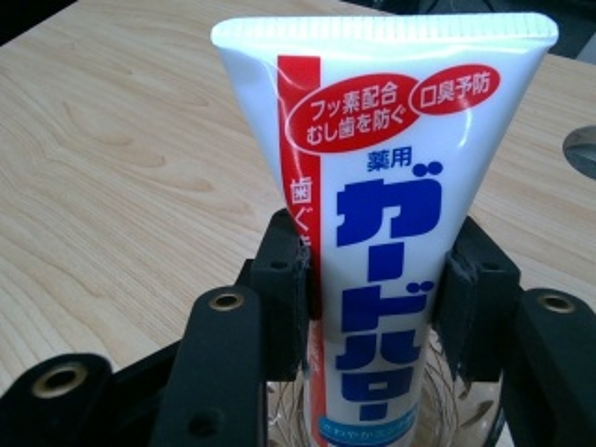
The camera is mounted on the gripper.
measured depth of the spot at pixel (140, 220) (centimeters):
28
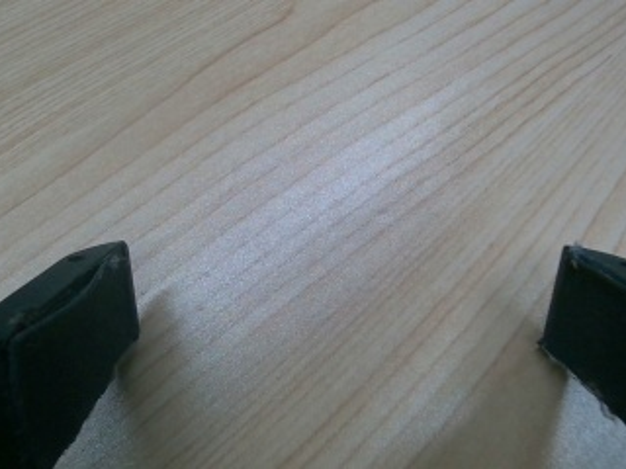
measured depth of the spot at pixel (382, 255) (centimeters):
11
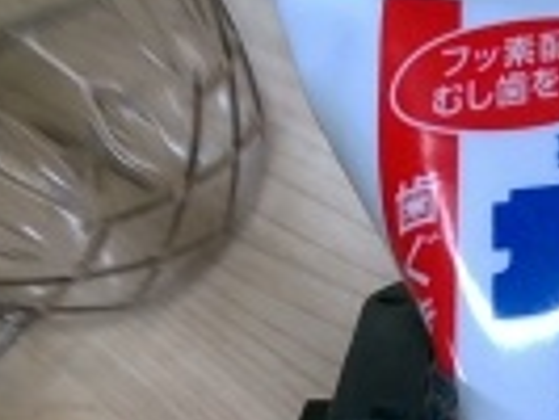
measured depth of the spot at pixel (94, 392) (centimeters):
17
